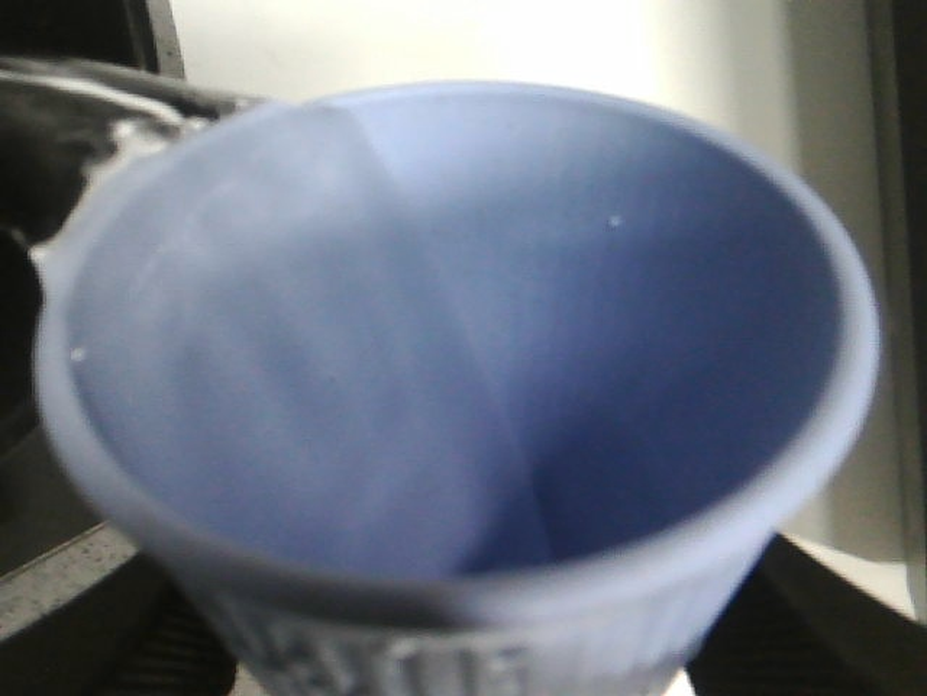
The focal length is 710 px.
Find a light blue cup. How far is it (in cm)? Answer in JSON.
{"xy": [655, 296], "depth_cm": 11.5}
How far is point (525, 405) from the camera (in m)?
0.14
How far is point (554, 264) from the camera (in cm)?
12.6
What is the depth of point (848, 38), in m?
0.28
